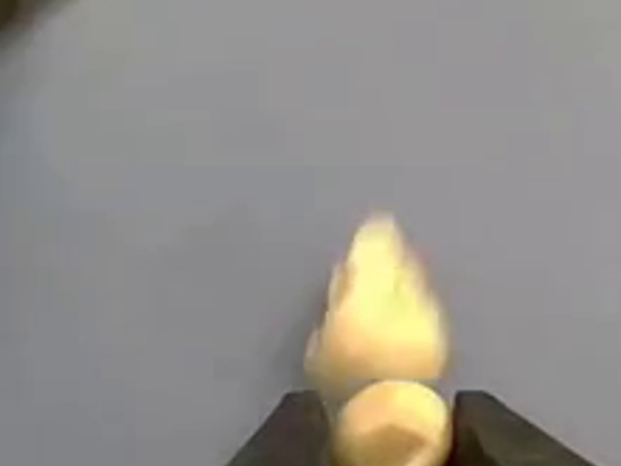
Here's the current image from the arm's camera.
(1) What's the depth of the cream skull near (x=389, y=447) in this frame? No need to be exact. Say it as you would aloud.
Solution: ten centimetres
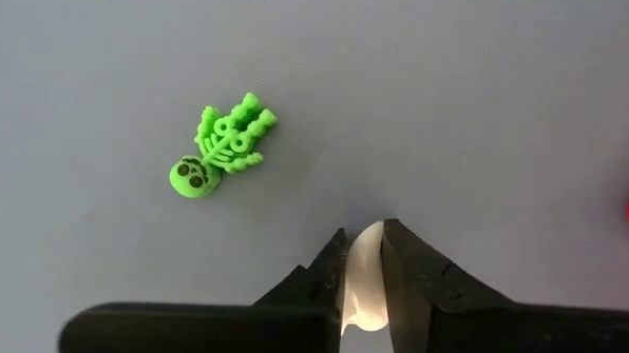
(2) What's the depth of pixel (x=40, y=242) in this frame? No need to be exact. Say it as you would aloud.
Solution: eleven centimetres
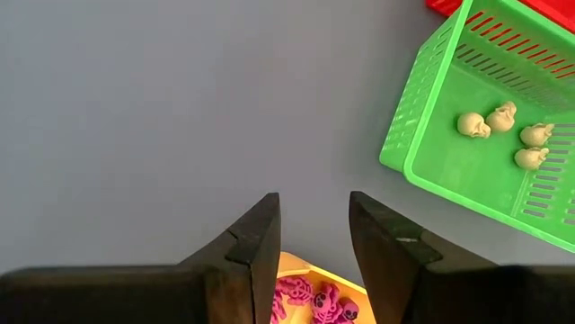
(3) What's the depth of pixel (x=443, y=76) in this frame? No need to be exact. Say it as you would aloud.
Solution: fifteen centimetres
